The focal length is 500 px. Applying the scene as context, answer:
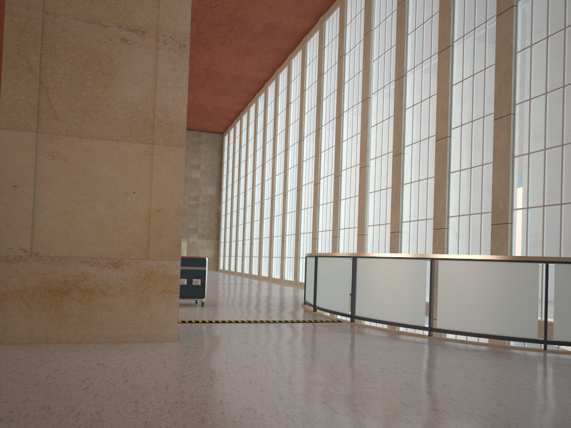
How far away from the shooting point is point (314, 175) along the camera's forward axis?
3254 cm

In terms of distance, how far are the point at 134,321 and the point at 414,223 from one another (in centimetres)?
1506

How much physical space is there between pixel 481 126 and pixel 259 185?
30.0 m

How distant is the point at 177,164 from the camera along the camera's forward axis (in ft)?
30.0

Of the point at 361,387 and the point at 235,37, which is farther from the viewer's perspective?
the point at 235,37

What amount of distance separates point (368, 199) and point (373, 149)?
2.52m

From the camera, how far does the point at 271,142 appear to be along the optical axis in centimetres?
4330

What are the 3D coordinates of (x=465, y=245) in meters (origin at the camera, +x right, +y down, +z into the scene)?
(6.50, 1.14, 17.97)

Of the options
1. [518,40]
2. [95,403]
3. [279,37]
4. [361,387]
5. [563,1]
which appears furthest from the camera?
[279,37]

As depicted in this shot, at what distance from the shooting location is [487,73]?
58.0ft

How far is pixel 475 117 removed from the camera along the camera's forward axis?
710 inches

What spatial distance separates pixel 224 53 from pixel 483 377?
120ft

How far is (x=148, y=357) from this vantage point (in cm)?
739

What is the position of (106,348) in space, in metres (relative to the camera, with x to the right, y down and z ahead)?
(-2.91, 2.18, 7.98)

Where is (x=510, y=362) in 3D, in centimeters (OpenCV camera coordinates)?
(365, 241, 795)

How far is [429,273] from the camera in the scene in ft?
65.5

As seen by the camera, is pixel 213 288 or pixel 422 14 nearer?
pixel 422 14

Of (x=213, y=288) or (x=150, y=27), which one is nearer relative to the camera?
(x=150, y=27)

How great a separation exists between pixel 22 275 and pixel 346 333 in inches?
250

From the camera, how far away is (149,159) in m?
9.02

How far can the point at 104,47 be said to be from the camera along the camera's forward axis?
893 cm

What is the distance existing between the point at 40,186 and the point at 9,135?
3.12ft

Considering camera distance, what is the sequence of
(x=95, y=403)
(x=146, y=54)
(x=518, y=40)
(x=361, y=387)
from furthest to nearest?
(x=518, y=40), (x=146, y=54), (x=361, y=387), (x=95, y=403)
